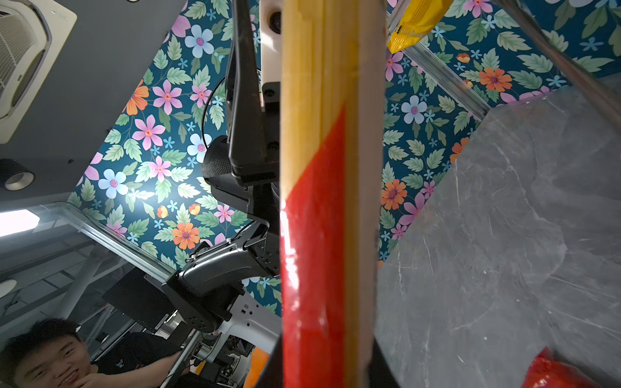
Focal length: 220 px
### How far is pixel [397, 219] from me, looking through this camera in millimetres? Number only.
772

### checking depth order, pixel [165, 69] or pixel [485, 342] nearer the camera?
pixel [485, 342]

### What's the distance from my viewpoint to pixel [547, 79] in millimetres? Number only.
519

